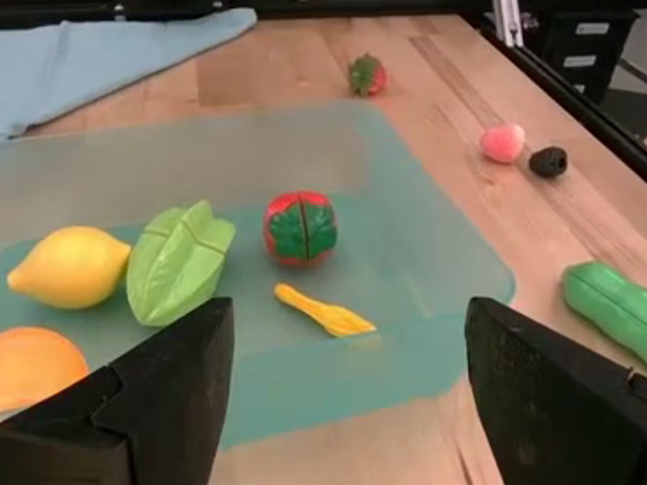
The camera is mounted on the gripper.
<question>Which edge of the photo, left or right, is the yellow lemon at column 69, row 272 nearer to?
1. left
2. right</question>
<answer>1.</answer>
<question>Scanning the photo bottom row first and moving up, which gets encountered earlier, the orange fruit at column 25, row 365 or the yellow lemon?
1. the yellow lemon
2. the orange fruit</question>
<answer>2.</answer>
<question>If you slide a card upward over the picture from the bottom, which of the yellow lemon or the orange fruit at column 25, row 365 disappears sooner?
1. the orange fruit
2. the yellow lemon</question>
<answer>1.</answer>
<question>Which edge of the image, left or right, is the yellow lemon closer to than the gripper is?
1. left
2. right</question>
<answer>1.</answer>
